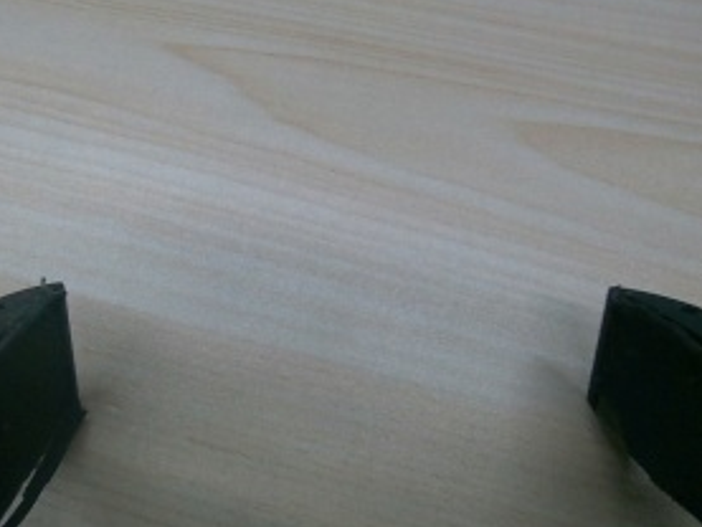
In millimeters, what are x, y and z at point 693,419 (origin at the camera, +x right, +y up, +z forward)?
(42, -19, 73)

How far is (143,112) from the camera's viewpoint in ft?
0.400

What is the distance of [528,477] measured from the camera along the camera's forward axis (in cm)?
9.4

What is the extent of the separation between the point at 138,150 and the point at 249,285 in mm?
42

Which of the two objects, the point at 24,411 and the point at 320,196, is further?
the point at 320,196

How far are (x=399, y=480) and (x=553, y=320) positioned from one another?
42mm

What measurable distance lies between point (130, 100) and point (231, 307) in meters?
0.059

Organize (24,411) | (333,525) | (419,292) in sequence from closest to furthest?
(24,411) → (333,525) → (419,292)

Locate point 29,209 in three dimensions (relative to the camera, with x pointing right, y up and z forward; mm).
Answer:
(-67, 11, 107)

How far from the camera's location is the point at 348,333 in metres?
0.103

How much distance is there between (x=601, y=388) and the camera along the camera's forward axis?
95 mm

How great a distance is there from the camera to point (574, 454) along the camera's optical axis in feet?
0.319

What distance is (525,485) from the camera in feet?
0.308

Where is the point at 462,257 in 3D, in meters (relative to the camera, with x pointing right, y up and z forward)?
(0.022, 0.001, 0.113)

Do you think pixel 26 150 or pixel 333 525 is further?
pixel 26 150

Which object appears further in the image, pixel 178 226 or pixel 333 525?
pixel 178 226

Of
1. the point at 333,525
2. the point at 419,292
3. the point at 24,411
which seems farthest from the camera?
the point at 419,292

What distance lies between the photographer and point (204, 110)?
124 mm

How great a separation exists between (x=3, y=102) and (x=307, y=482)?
0.356ft

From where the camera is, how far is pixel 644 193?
0.411 feet

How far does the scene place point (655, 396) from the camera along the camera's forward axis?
7.9cm

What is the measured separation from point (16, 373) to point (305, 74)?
96 mm
